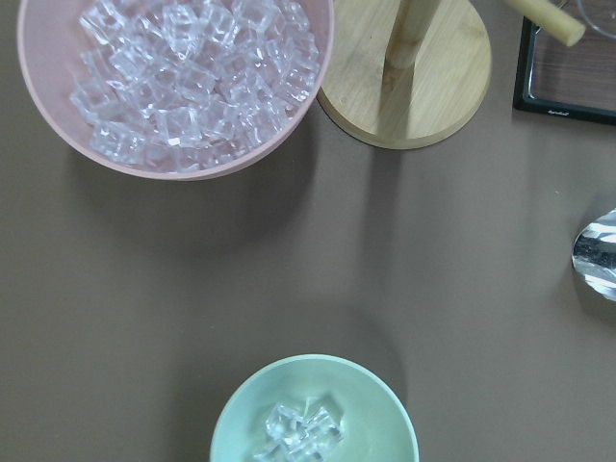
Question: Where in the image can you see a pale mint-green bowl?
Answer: (315, 414)

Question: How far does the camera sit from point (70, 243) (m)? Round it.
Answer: Roughly 0.36 metres.

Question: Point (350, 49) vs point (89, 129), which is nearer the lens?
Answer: That's point (89, 129).

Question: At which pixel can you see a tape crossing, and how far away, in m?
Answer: I'd need a view that shows the tape crossing, and this one doesn't.

